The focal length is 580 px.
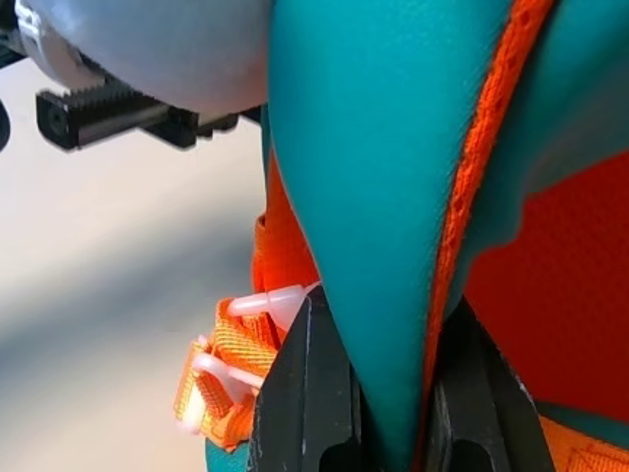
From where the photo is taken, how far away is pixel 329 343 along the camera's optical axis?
0.094 m

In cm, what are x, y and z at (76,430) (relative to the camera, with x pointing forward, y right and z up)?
(28.5, -11.9, -9.7)

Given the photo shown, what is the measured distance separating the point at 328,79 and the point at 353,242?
0.073 feet

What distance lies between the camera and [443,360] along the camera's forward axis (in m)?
0.090

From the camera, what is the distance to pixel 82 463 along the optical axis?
269 millimetres

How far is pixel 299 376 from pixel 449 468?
2.6 cm

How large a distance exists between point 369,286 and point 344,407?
17mm

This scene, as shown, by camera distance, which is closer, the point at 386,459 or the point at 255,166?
the point at 386,459

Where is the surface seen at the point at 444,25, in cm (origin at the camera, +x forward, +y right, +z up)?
(6.4, 1.4, 2.3)

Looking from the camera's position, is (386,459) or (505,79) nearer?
(505,79)

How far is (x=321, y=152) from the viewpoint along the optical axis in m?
0.081

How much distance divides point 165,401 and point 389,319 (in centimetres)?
23.6

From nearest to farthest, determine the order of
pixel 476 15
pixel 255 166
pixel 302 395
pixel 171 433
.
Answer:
pixel 476 15, pixel 302 395, pixel 171 433, pixel 255 166

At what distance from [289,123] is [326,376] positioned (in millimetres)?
38

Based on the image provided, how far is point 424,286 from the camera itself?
7.6cm

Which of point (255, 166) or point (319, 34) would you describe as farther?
point (255, 166)

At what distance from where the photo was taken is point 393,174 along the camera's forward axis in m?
0.073

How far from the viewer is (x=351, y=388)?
0.084 metres

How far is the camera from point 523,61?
6.2cm

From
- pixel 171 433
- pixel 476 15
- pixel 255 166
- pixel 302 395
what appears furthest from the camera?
pixel 255 166

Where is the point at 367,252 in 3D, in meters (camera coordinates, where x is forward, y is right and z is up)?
(0.080, 0.007, -0.002)

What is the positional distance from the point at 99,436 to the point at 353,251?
0.246m

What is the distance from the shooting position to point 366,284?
3.20 inches
